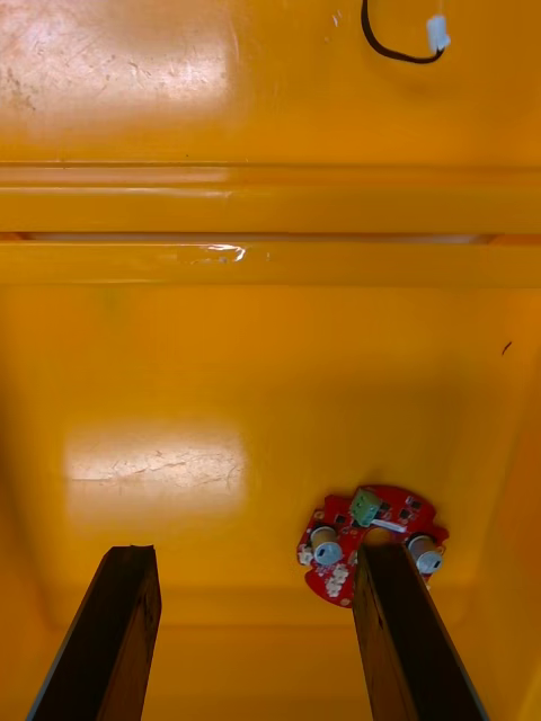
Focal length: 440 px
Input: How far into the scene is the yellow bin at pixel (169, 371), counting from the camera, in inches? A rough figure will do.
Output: That's 9 in.
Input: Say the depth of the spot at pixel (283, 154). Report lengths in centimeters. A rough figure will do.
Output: Approximately 20 cm.
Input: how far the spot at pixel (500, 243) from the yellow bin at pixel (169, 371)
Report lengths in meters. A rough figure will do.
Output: That's roughly 0.16 m.
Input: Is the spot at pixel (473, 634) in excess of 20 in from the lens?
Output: no
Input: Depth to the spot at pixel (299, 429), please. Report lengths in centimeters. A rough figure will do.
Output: Depth: 25 cm.
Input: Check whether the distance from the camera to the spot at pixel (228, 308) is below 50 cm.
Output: yes
